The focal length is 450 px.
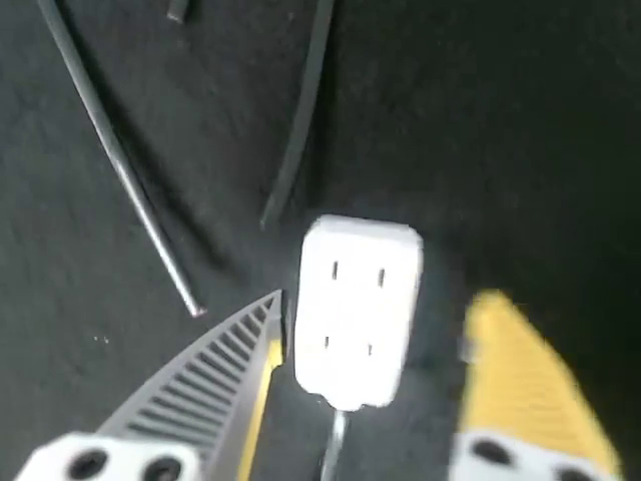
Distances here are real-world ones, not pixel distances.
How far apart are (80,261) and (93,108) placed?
0.050m

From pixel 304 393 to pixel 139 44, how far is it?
0.120 meters

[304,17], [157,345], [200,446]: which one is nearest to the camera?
[200,446]

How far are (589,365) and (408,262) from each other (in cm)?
7.2

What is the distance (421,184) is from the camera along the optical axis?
5.10 inches

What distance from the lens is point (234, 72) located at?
12.9 centimetres

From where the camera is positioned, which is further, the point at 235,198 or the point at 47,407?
the point at 47,407

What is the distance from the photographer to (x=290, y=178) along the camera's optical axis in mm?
134

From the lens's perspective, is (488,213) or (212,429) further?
(488,213)

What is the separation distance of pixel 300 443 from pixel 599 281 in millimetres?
108

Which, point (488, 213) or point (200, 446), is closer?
point (200, 446)

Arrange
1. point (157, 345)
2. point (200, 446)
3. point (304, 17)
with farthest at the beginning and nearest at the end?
point (157, 345), point (304, 17), point (200, 446)

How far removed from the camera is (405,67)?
4.81 inches

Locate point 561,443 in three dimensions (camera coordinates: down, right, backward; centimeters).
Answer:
(3.4, 4.1, -7.5)

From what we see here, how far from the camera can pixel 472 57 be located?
0.119 m

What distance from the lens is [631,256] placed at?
0.126m

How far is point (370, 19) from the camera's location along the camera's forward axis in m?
0.121

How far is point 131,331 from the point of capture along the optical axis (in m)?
0.158

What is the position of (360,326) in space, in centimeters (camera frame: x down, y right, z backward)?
(2.3, 1.3, -11.6)

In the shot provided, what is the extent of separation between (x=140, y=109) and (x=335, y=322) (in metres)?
0.085

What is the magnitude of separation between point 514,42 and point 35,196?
0.150 metres

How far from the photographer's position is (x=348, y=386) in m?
0.121

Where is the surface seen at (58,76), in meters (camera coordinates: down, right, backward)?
(-0.048, -0.076, -0.138)
